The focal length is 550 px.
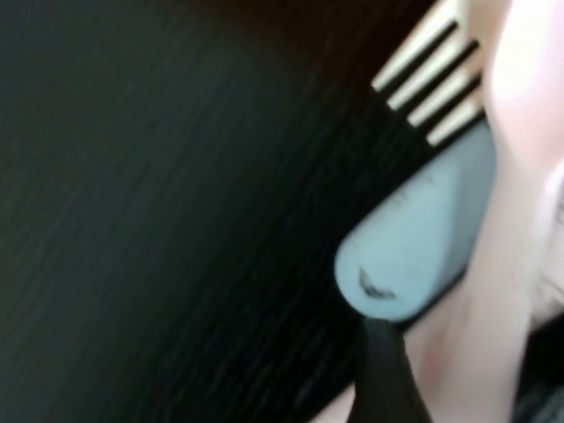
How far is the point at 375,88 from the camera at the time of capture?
138 mm

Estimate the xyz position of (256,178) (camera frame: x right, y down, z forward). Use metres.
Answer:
(-0.007, -0.009, 0.144)

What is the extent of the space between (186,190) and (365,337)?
0.069 meters

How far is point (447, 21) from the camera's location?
0.437 ft

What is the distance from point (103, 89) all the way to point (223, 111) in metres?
0.035

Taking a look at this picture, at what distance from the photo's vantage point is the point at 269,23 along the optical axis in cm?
14.4

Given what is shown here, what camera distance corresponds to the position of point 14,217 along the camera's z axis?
15.8cm

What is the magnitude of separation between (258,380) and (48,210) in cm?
7.5

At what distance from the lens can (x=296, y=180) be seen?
0.142 metres

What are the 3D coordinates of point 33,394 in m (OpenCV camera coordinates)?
(-0.071, 0.052, 0.158)

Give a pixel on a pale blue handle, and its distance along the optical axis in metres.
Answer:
[424,237], 0.131 metres

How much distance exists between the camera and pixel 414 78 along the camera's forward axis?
0.136 metres

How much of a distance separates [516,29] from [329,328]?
0.261 ft

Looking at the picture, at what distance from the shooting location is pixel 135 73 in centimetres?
15.1

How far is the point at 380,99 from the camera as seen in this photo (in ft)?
0.452
